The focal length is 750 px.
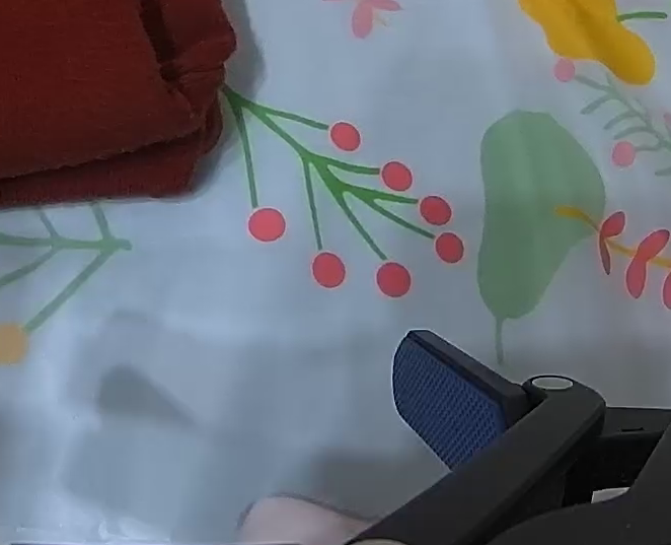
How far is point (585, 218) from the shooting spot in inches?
10.82

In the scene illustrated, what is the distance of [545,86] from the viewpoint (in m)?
0.29

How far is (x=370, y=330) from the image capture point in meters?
0.24

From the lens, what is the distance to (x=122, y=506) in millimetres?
207

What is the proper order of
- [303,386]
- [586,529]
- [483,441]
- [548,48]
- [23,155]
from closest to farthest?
[586,529], [483,441], [23,155], [303,386], [548,48]

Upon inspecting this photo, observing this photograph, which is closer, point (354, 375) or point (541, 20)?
point (354, 375)

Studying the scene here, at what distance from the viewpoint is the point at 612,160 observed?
286mm

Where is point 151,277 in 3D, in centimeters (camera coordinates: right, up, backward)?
(-5.7, -0.2, -23.3)

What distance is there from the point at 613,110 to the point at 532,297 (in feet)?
0.31

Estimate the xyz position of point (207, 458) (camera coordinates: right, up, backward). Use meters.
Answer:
(-0.036, -0.055, -0.218)

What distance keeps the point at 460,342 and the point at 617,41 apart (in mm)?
162

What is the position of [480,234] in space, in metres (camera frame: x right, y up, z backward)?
(0.052, 0.012, -0.266)

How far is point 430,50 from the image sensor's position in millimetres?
291

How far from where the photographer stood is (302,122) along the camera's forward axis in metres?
0.26

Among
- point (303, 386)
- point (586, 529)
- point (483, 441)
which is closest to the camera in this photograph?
point (586, 529)

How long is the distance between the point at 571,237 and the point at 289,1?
14.2 centimetres

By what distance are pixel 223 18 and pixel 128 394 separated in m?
0.13

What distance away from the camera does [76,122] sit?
0.20 m

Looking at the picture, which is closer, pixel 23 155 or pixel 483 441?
pixel 483 441

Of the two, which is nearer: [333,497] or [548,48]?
[333,497]

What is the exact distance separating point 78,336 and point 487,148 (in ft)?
0.53

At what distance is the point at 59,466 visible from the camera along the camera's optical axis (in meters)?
0.21

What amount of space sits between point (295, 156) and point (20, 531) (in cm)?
15.1
